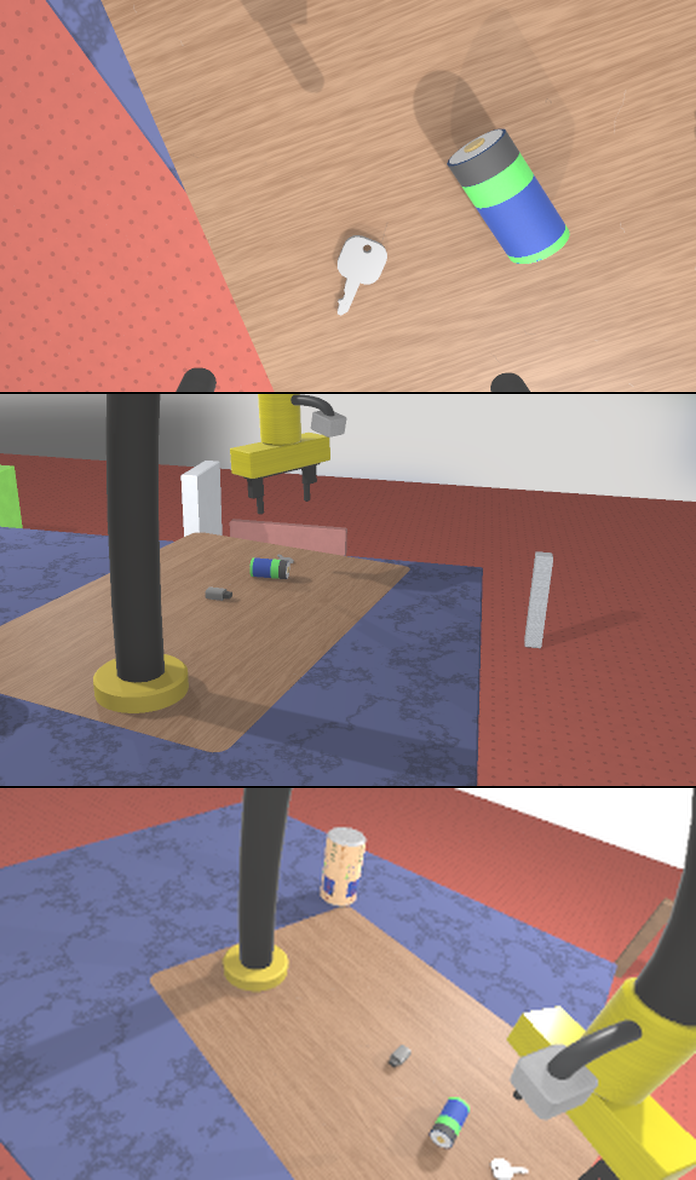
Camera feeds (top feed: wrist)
closer to camera (the battery at (510, 197) vs the point at (35, 347)) = The battery at (510, 197).
lens-to-point at (16, 257) distance = 118.0 centimetres.
the key at (359, 266) range from camera = 20.3 centimetres.
the point at (310, 250) z distance from camera = 20.4 centimetres.
the point at (419, 244) to the point at (431, 2) straight line = 10.3 centimetres.
Distance (the battery at (510, 197), the key at (359, 266)) = 7.1 centimetres.
